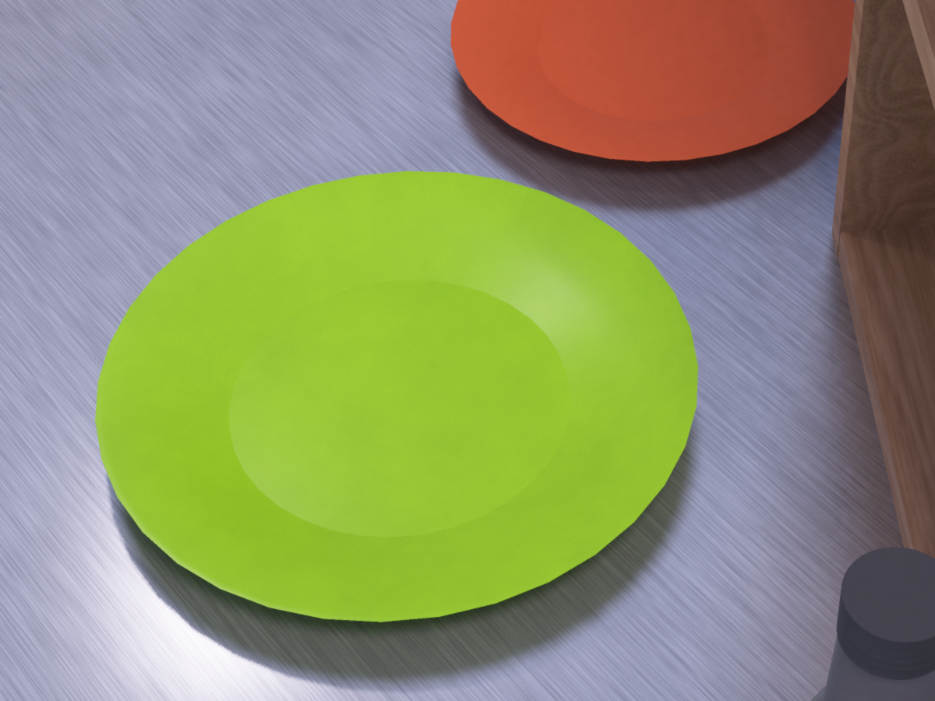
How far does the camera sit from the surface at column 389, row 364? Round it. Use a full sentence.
Looking through the camera, the surface at column 389, row 364 is about 0.90 m away.
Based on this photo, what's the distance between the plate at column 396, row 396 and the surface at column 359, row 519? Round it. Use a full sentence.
The distance separating the plate at column 396, row 396 and the surface at column 359, row 519 is roughly 0.07 m.
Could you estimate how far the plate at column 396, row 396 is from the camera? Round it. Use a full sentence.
The distance from the camera to the plate at column 396, row 396 is 0.88 m.
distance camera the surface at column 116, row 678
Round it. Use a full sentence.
The camera is separated from the surface at column 116, row 678 by 0.80 m.
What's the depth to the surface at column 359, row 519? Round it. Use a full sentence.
Judging by eye, the surface at column 359, row 519 is 0.84 m from the camera.
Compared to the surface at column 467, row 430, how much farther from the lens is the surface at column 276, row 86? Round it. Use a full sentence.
The depth offset of the surface at column 276, row 86 relative to the surface at column 467, row 430 is 0.17 m.
